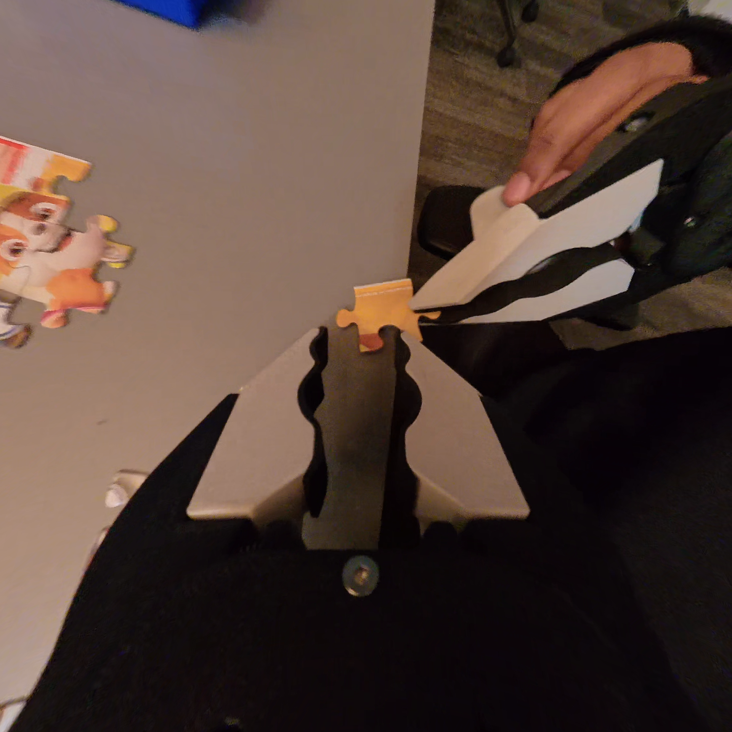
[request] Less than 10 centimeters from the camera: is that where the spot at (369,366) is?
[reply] no
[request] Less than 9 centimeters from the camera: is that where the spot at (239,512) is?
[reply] yes
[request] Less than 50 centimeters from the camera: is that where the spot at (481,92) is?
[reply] no
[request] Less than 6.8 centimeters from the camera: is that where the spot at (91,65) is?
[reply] no
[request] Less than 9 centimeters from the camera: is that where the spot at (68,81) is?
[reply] no
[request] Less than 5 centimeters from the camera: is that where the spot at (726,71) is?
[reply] no
